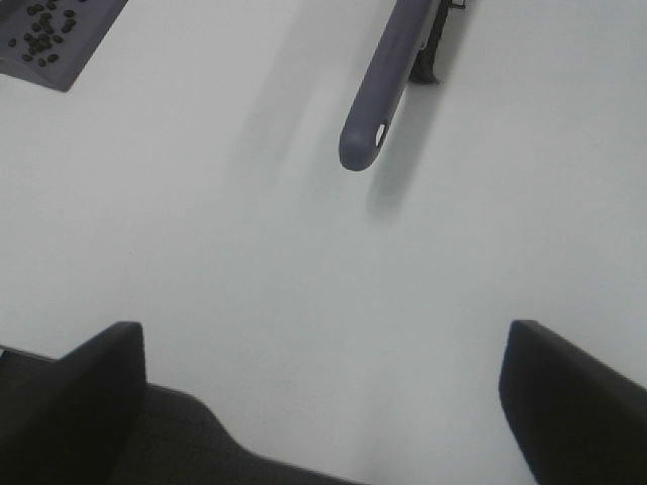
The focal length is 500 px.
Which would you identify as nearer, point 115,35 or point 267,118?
point 267,118

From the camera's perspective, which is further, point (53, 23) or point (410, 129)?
point (53, 23)

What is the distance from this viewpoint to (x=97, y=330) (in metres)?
0.371

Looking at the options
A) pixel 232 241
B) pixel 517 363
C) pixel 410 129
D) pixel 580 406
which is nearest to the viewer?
pixel 580 406

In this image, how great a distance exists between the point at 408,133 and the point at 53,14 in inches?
15.76

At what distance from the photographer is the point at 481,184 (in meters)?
0.440

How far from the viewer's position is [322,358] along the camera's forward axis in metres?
0.361

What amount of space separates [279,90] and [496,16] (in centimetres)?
25.8

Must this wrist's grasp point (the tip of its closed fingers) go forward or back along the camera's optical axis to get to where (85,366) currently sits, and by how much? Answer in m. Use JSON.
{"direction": "back", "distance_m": 0.027}

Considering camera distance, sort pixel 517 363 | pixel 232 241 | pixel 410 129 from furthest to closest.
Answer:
1. pixel 410 129
2. pixel 232 241
3. pixel 517 363

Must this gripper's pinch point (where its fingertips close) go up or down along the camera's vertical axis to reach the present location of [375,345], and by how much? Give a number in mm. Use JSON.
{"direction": "down", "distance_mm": 56}

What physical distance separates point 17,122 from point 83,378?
1.527ft

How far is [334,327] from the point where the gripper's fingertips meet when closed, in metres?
0.256

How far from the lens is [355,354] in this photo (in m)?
0.363

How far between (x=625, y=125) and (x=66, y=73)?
536 millimetres

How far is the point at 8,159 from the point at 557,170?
1.585 feet

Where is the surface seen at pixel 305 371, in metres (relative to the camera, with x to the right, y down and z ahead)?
(-0.013, 0.103, 0.357)

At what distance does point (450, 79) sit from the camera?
0.507 meters

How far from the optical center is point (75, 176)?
44.1 centimetres

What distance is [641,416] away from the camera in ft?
0.256

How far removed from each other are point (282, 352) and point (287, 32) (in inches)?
13.59

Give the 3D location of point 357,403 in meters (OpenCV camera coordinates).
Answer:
(0.023, 0.122, 0.346)

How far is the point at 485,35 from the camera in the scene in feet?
1.774

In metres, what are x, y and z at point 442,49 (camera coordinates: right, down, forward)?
(0.123, -0.184, 0.530)

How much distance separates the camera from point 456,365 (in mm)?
359

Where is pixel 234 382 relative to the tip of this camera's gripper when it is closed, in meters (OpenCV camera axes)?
(-0.062, 0.078, 0.232)

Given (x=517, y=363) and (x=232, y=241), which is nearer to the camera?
(x=517, y=363)
